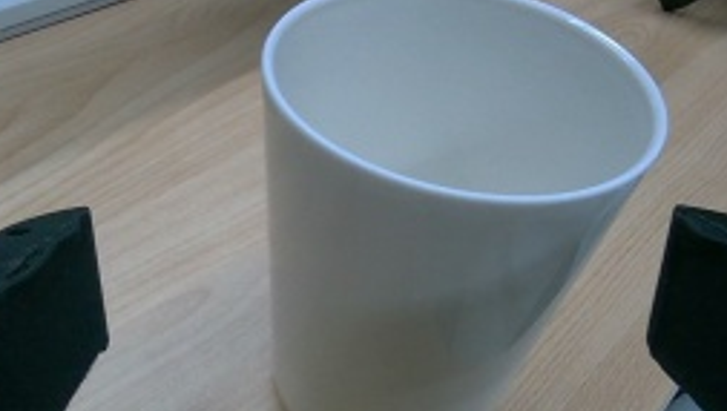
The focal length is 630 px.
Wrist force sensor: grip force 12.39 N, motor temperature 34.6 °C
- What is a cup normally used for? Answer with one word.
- Drinking
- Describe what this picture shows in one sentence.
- A plain white cylindrical cup stands on a light wood-grain surface between two dark gripper fingers.
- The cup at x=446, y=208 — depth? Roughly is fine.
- 4 inches
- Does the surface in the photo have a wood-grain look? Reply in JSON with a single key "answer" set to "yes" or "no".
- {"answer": "yes"}
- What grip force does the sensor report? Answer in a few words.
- 12.39 N
